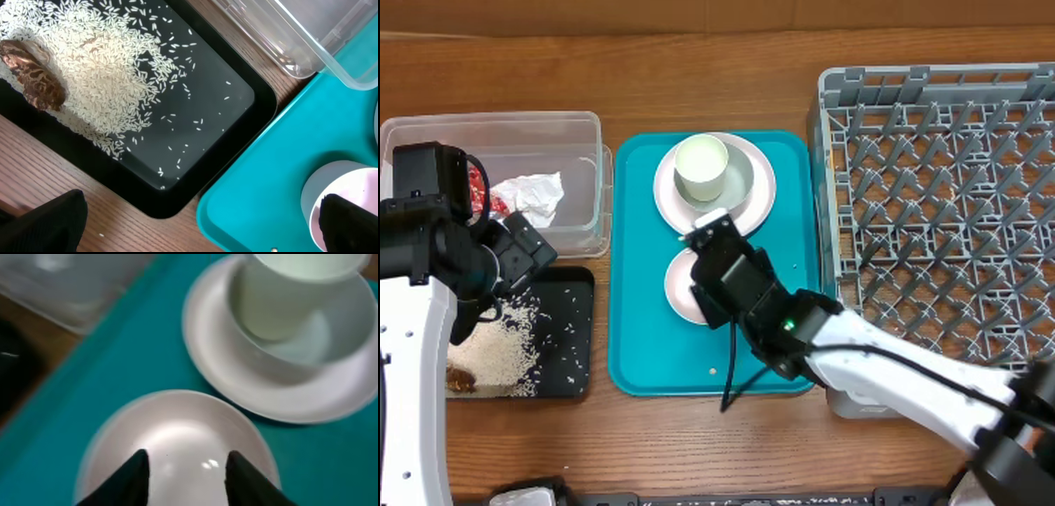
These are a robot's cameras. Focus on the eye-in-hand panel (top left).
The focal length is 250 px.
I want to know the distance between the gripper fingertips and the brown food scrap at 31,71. ~21.9 centimeters
